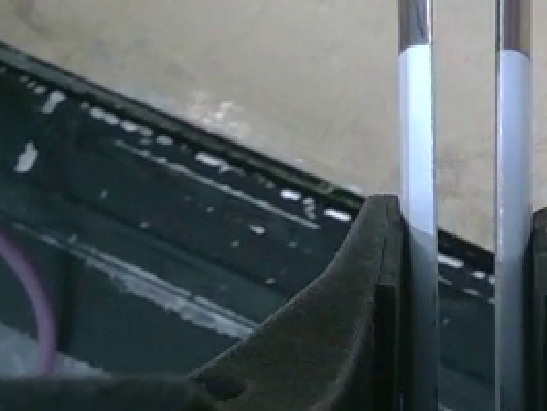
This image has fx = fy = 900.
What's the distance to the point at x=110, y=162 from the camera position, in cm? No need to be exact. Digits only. 39
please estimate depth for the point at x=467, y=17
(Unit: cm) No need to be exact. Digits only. 31
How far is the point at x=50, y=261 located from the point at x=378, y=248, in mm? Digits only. 310
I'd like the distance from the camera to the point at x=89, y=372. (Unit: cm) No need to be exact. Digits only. 42
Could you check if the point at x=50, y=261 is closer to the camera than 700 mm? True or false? True
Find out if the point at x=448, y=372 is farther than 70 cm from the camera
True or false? False
